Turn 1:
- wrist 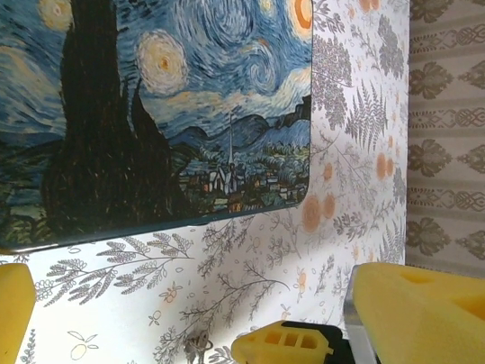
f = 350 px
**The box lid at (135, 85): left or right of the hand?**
Left

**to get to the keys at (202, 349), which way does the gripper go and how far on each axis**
1 millimeter left, 167 millimeters down and 93 millimeters forward

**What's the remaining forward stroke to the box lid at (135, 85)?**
Approximately 48 millimeters

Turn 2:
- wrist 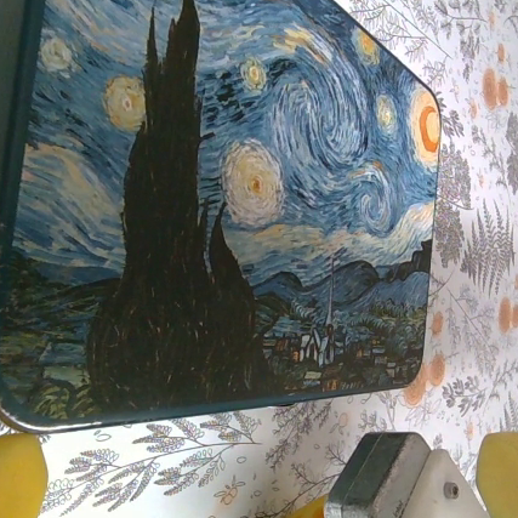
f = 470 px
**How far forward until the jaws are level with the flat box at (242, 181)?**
Approximately 54 millimeters

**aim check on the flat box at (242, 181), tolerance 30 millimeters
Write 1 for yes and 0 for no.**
0

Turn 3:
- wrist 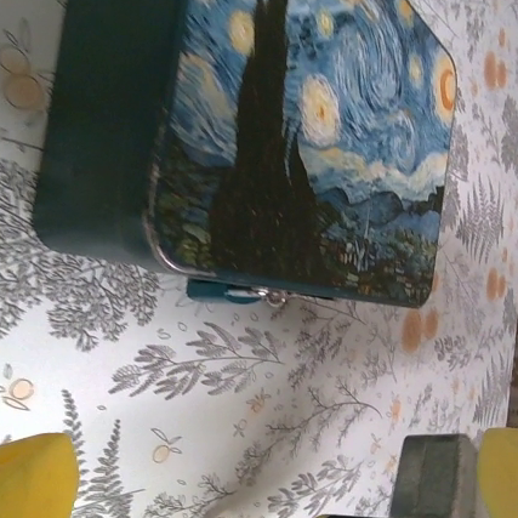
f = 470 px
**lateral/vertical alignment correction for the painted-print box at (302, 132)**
8 millimeters right and 48 millimeters up

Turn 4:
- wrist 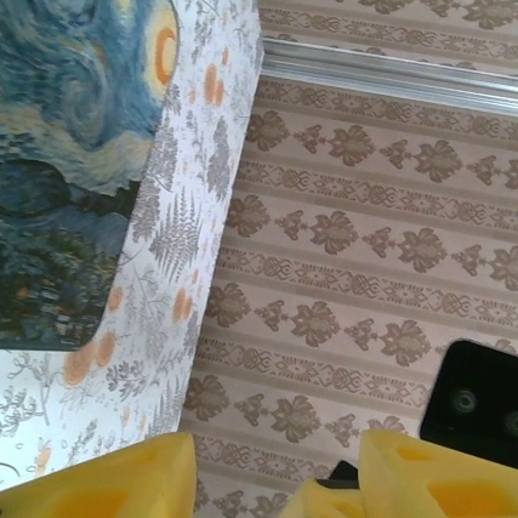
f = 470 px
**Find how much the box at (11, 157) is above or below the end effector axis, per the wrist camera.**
51 millimeters up

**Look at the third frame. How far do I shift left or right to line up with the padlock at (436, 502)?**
50 millimeters right

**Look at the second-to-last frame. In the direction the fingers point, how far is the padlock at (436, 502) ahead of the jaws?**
Approximately 32 millimeters

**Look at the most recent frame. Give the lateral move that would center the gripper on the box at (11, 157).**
59 millimeters left

